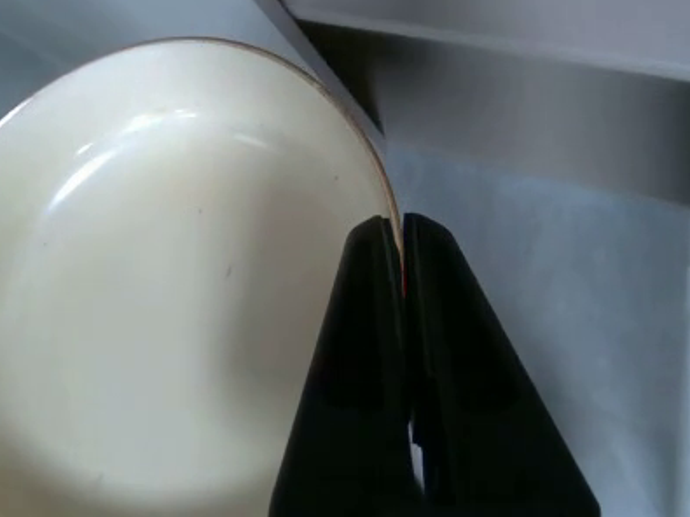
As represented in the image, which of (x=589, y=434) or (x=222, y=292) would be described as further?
(x=589, y=434)

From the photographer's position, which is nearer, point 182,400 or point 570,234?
point 182,400

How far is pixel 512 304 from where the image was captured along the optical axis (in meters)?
0.753

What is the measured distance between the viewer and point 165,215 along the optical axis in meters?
0.172

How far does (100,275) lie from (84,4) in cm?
42.1

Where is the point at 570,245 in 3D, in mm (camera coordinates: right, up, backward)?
(292, 17, -738)

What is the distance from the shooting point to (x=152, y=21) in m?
0.478

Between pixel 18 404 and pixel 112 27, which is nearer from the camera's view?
pixel 18 404

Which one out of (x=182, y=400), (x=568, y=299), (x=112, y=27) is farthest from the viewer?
(x=568, y=299)

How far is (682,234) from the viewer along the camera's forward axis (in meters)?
0.695

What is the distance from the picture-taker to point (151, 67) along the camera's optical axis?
168mm

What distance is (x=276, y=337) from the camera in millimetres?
157

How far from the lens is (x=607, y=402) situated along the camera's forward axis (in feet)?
2.299

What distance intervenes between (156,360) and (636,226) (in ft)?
2.277

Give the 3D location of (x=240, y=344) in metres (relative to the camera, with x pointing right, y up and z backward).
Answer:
(-0.029, -0.024, -0.161)

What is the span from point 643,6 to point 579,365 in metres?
0.490

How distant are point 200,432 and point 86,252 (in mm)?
65

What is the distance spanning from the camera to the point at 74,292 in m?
0.174

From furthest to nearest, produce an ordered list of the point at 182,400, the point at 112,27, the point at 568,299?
1. the point at 568,299
2. the point at 112,27
3. the point at 182,400

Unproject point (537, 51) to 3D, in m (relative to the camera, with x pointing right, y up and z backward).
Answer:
(0.122, 0.131, -0.357)

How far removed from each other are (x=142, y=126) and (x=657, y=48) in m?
0.305

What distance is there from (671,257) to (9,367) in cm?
72.8

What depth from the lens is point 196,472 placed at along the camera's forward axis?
0.157 metres
